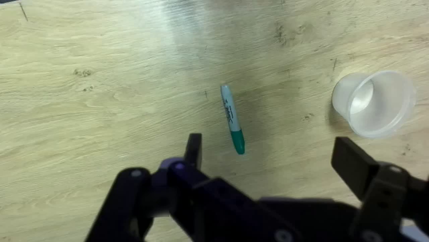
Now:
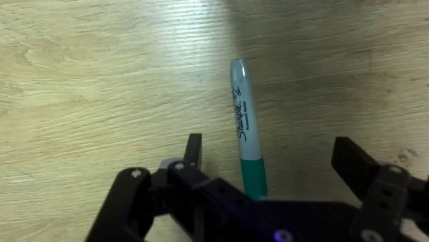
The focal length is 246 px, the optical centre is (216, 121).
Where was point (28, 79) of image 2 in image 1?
[118, 108]
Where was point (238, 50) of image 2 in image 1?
[223, 78]
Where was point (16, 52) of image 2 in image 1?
[109, 96]
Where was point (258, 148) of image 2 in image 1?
[238, 125]
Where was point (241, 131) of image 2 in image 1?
[229, 119]
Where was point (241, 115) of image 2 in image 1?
[229, 111]
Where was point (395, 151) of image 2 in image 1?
[304, 115]
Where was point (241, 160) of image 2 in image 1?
[230, 131]
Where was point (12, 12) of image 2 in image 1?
[103, 75]
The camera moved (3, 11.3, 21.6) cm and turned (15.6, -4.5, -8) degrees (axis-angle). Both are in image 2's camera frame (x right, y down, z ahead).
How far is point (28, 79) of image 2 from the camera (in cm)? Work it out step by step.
Same point in image 1: (118, 108)
Lens distortion: small
Without the rotation = (118, 108) rotated by (-15.6, 4.5, 8) degrees = (137, 163)
Shift in x = 137 - 28 = 109 px
Pixels from centre = 137 - 216 = -79 px
Depth = (focal length × move right - pixels from centre × move ahead) / shift = (246 × 3 - (-79) × 21.6) / 109 = (738 - (-1706.4)) / 109 = 2444.4 / 109 = 22.4 cm
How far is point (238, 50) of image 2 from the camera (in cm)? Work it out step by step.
Same point in image 1: (223, 78)
Lens distortion: small
Without the rotation = (223, 78) rotated by (-15.6, 4.5, 8) degrees = (244, 148)
Shift in y = 148 - 50 = 98 px
Pixels from centre = 148 - 121 = 27 px
Depth = (focal length × move down - pixels from centre × move ahead) / shift = (246 × 11.3 - 27 × 21.6) / 98 = (2779.8 - 583.2) / 98 = 2196.6 / 98 = 22.4 cm
